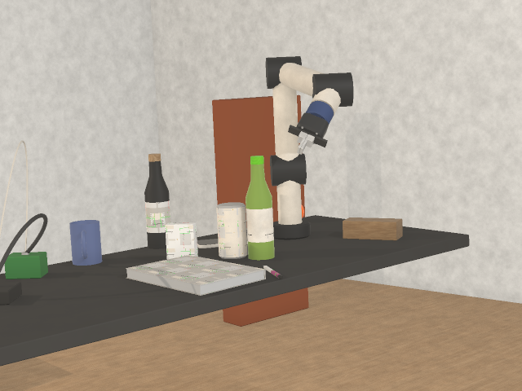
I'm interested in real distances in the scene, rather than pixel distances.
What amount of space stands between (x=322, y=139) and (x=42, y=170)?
3479 mm

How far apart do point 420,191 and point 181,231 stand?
9.108 feet

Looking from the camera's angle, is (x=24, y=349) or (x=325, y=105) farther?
(x=325, y=105)

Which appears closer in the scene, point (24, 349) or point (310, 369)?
point (24, 349)

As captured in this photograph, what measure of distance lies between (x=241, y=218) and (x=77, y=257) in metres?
0.38

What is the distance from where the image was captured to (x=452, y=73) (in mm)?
4406

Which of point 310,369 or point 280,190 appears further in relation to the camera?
point 310,369

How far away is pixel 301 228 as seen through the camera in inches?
89.06

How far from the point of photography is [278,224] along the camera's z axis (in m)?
2.29

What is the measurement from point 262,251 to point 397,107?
275.6cm

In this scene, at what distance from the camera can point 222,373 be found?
350.4 centimetres

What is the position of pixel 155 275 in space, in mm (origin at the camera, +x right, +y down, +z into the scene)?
(-213, 162, 1831)

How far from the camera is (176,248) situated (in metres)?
2.02

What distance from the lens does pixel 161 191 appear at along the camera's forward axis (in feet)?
7.22

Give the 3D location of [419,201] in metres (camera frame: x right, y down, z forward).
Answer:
(0.809, 0.031, 4.620)

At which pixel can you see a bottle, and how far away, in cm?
[157, 204], 220.2 cm

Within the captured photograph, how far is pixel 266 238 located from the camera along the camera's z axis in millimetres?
2027

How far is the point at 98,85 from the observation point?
543.4 cm
